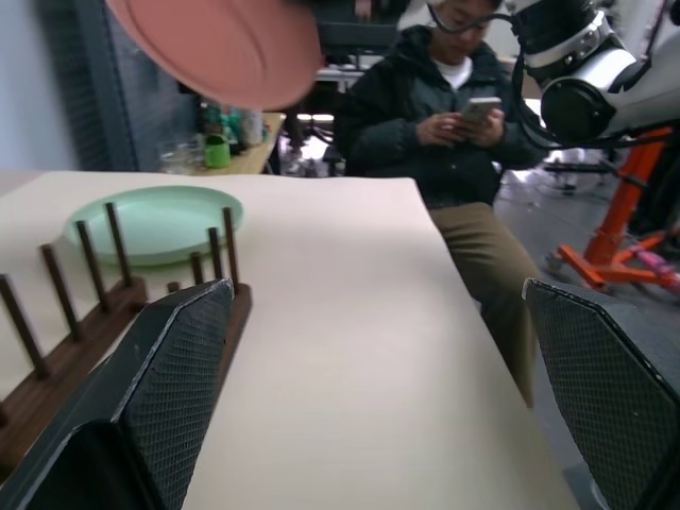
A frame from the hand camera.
Q1. Estimate how far pixel 504,140 lies from pixel 3,441 in the physical scene.
A1. Approx. 44.4 inches.

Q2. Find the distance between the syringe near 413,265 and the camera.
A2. Can't see any syringe.

Q3. Quick check: how far is pixel 498,160 from pixel 342,294?
A3. Approx. 35.2 inches.

Q4. camera to the seated person near 457,118 distance pls
A4. Approx. 41.3 inches.

